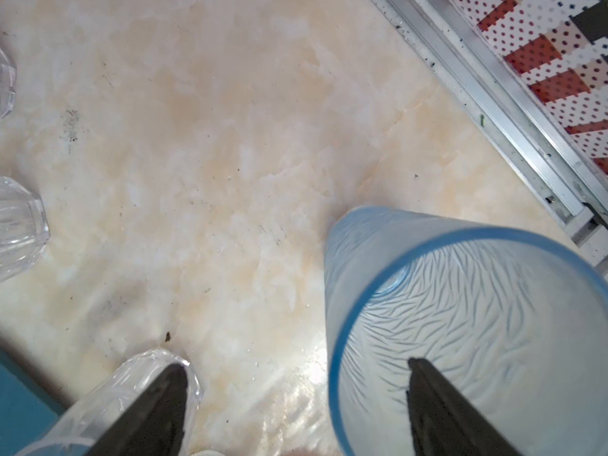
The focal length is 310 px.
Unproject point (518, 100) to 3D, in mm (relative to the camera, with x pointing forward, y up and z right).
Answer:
(244, 93, 167)

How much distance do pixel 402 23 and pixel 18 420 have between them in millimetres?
394

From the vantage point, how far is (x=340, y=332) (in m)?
0.082

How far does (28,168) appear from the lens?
0.213 metres

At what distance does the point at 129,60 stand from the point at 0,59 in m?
0.083

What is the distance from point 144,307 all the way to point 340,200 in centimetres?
16.3

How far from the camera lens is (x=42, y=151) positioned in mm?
212

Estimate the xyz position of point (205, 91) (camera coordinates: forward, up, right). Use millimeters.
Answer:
(207, 88, -68)

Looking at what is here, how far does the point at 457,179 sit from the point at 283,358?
17.5 centimetres

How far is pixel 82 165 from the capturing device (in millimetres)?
213

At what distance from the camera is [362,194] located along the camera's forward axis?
22.0cm

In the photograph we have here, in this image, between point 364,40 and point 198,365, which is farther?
point 198,365

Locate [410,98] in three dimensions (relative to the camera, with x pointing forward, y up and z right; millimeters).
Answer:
(210, 83, 72)

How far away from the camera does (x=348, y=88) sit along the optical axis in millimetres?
209

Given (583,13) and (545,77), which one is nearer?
(583,13)

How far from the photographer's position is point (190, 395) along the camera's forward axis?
9.31 inches

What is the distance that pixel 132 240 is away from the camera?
0.726 feet

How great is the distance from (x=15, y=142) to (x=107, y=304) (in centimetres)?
12.6

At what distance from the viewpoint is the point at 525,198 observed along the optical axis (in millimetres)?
222

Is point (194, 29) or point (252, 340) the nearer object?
point (194, 29)

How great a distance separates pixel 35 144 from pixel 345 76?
22.4 cm
